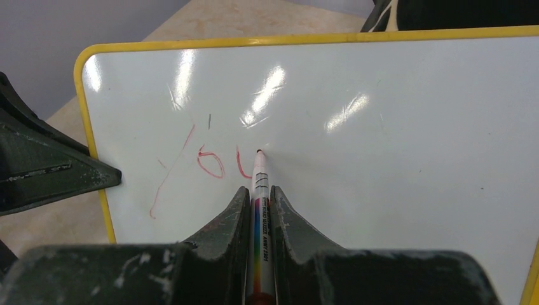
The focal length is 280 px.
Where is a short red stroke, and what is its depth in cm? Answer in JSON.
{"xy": [206, 154], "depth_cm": 20.9}
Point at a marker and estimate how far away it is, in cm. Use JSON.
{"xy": [260, 283], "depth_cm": 8.7}
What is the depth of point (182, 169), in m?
0.22
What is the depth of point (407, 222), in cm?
19.8
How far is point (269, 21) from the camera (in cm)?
62.0
